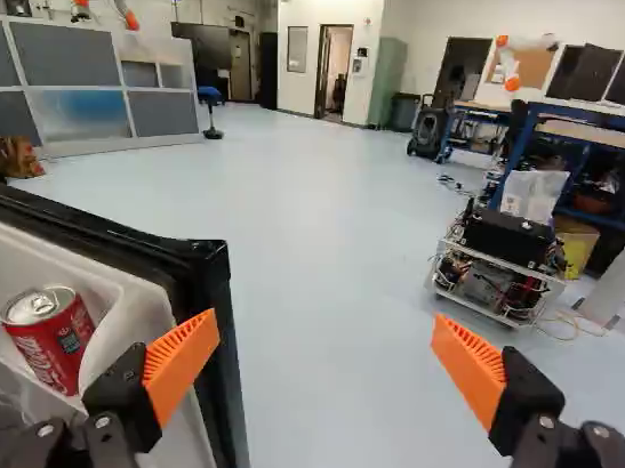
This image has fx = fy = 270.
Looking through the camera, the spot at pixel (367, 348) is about 112 centimeters away.
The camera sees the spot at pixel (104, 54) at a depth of 305 centimeters.
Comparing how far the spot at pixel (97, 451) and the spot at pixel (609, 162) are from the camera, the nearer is the spot at pixel (97, 451).
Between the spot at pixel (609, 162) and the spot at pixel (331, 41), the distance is 718 centimeters.
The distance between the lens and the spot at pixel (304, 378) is 98 centimeters.
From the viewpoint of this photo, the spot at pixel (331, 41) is 729 centimeters away.
